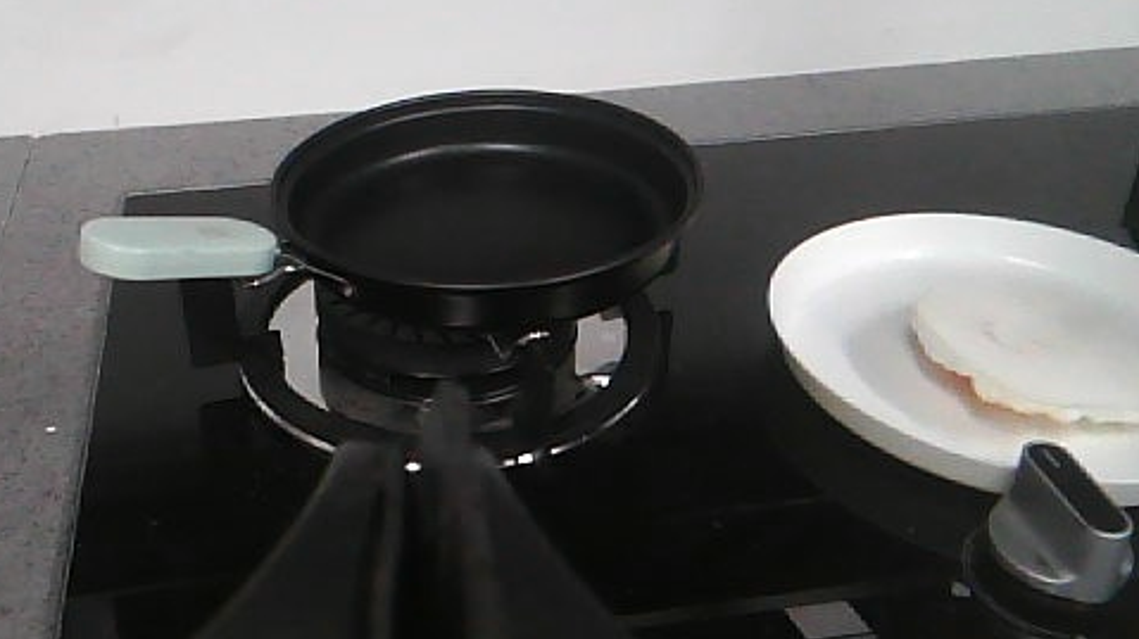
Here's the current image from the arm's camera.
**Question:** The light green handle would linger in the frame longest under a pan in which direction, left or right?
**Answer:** left

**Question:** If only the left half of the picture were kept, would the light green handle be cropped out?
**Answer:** no

